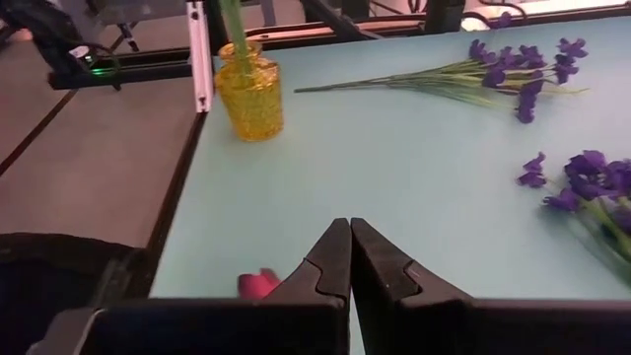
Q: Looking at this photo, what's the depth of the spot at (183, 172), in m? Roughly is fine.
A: 0.35 meters
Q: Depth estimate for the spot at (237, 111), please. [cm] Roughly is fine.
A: 36 centimeters
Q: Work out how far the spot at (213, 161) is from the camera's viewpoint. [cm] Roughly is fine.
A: 36 centimeters
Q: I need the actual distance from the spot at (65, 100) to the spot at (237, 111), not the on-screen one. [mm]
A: 2477 millimeters
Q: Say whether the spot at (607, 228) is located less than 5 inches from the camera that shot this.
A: No
